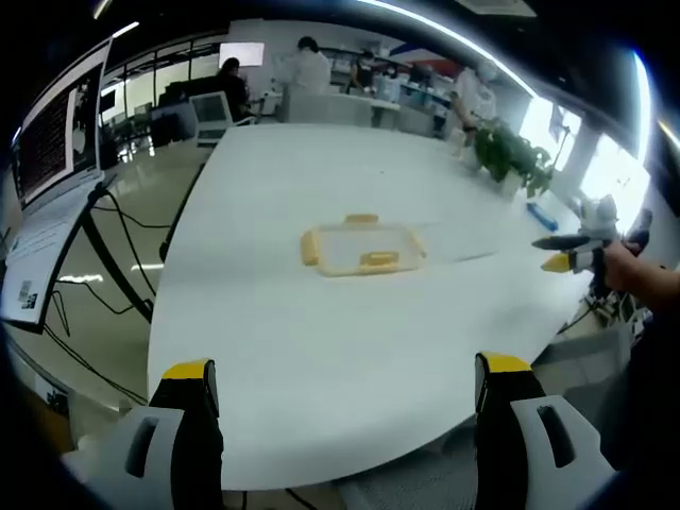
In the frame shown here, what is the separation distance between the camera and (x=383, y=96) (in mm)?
3643

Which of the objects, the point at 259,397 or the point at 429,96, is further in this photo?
the point at 429,96

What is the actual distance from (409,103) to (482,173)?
403.5 cm

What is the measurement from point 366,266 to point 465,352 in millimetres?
190

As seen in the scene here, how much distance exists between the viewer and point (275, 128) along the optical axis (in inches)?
33.71

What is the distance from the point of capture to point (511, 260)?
1.385 ft

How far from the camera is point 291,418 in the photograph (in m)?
0.177

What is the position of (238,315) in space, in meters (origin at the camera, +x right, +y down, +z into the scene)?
(-0.134, 0.074, 0.249)

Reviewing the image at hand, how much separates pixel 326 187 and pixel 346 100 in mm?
817

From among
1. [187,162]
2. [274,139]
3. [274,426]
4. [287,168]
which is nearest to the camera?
[274,426]

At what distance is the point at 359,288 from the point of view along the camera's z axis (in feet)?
1.017

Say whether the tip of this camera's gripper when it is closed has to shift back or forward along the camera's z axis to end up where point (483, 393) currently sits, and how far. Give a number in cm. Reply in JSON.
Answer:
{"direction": "back", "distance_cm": 5.8}

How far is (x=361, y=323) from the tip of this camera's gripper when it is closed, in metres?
0.152

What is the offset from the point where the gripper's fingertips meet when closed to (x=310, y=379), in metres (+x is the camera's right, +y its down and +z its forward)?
(-0.036, 0.081, 0.086)

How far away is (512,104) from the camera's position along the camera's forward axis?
3289 millimetres

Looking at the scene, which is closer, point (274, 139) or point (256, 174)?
point (256, 174)

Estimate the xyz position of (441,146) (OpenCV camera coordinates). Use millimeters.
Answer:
(548, -632, 1114)

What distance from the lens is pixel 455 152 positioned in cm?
96.4

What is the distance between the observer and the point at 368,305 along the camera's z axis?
29.1 cm

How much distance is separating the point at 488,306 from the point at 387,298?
184mm

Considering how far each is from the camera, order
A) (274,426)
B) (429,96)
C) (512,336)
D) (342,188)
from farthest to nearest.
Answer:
(429,96) > (342,188) > (512,336) > (274,426)

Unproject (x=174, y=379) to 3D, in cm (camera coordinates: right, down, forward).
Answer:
(-7.6, 5.5, 6.6)

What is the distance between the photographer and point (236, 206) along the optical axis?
40.1 cm

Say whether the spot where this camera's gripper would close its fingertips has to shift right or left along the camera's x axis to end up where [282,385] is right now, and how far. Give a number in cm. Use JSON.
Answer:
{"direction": "left", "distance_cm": 6.5}

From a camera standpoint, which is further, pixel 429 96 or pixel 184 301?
pixel 429 96

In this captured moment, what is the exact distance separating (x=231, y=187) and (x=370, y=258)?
362 mm

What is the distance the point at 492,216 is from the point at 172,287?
2.529ft
